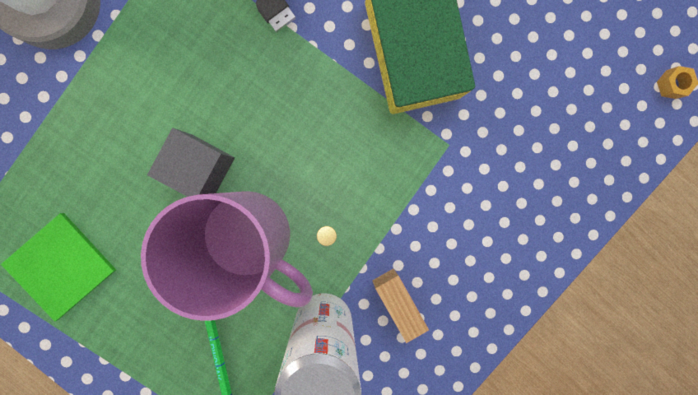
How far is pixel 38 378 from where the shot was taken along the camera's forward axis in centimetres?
108.9

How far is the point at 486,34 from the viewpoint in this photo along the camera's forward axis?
0.352m

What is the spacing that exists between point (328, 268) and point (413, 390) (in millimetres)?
147

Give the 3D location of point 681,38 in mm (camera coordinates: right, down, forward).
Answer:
(323, -155, 360)

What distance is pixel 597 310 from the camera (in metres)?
1.151

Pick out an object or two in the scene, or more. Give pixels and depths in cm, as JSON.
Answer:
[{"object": "plug", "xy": [276, 13], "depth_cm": 33.4}, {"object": "cube", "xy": [190, 164], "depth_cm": 30.2}, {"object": "sponge", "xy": [420, 52], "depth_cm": 31.4}, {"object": "block", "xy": [400, 305], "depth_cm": 33.0}, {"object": "coin", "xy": [326, 235], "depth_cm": 35.1}, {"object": "pencil", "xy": [218, 357], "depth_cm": 34.4}]

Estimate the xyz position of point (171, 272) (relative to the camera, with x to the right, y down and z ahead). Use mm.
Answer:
(-127, 54, 266)

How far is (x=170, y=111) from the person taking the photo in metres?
0.343

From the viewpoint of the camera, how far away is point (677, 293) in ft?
3.805

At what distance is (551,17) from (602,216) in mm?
199

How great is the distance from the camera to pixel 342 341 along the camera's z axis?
0.254 metres

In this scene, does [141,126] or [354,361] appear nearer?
[354,361]

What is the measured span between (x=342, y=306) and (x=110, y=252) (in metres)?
0.221

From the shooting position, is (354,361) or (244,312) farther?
(244,312)

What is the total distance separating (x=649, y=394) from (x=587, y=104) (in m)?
1.293

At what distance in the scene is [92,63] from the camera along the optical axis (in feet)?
1.111

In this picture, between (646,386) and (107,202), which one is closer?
(107,202)

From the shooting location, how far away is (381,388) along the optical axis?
1.182ft
